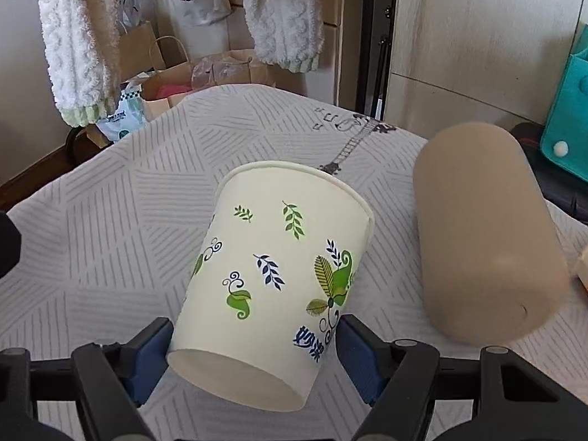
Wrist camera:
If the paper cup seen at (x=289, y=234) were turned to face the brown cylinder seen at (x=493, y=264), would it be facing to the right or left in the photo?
Right.
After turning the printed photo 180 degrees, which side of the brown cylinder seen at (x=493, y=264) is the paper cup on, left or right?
Right.
